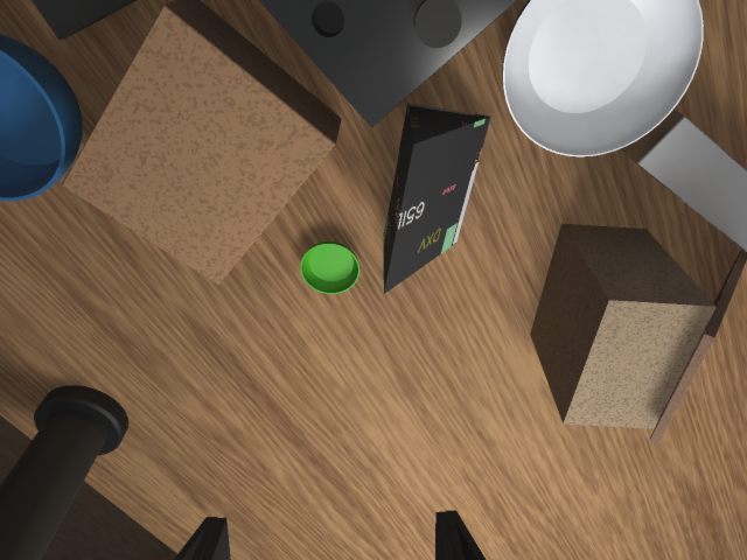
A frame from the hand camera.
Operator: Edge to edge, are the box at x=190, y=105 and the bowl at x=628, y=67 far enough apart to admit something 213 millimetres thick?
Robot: no
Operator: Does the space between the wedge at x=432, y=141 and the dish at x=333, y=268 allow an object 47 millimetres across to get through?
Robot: no
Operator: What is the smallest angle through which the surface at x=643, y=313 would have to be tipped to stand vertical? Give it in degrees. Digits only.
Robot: 90
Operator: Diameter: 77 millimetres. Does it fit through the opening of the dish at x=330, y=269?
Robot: no
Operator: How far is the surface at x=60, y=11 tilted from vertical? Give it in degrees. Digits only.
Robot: 90
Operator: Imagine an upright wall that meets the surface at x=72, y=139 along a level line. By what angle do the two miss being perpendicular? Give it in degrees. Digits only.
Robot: 85
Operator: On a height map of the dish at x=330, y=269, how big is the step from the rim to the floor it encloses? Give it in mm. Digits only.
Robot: 11
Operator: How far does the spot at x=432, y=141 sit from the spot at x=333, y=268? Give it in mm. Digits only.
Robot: 169
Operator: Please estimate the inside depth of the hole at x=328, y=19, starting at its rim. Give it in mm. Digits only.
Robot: 17
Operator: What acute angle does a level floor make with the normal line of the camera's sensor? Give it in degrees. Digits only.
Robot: 57
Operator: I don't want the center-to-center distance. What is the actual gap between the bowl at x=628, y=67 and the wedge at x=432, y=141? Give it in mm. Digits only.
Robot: 22
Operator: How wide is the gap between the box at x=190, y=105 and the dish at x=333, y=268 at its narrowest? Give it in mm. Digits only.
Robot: 45
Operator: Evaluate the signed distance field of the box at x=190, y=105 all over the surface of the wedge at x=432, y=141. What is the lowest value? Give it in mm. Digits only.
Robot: 46
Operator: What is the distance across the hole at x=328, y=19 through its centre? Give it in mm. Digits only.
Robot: 19
